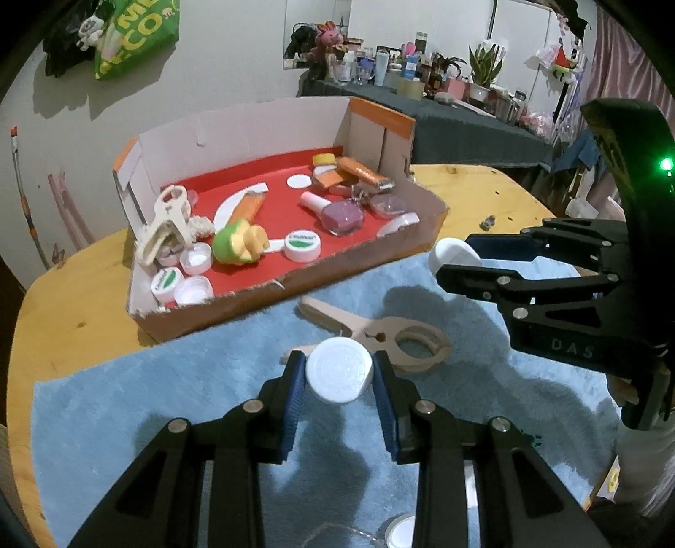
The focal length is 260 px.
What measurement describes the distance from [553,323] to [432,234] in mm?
173

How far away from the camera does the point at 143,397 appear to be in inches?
5.43

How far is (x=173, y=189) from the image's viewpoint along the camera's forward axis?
223mm

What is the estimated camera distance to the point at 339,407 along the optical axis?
6.10 inches

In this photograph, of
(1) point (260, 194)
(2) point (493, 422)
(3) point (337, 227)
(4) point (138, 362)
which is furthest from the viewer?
(1) point (260, 194)

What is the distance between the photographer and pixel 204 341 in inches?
6.71

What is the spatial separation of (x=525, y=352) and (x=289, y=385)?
0.099 metres

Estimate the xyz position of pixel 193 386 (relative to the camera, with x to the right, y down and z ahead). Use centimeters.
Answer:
(-10.0, 6.4, 15.0)

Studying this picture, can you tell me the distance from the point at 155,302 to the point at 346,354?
0.556 feet

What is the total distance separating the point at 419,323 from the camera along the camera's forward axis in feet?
0.584

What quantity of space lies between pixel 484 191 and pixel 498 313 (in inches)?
10.89

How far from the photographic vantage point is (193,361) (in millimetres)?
160

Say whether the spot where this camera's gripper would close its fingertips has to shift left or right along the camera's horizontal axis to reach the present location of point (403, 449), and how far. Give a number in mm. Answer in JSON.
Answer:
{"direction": "right", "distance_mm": 20}

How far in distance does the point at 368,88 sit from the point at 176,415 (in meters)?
1.022

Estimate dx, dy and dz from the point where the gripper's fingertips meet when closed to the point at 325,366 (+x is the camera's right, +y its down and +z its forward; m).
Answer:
(-0.005, -0.002, -0.019)

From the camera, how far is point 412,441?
0.068m

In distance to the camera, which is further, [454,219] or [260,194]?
[454,219]

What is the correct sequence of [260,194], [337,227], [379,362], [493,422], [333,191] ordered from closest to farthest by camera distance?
[493,422], [379,362], [337,227], [260,194], [333,191]

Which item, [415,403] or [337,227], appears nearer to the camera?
[415,403]

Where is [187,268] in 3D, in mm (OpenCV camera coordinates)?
(-129, -21, 196)

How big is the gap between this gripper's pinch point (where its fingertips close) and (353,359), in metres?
0.019

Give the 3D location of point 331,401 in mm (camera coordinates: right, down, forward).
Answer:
(-3, 47, 104)

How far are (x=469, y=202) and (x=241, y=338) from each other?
358 millimetres

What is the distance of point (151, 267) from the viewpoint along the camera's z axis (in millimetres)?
193

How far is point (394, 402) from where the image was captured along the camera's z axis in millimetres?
82

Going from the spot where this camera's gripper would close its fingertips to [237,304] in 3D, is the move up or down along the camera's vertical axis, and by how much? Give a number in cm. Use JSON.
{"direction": "up", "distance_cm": 2.7}

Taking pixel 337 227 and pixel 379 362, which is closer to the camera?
pixel 379 362
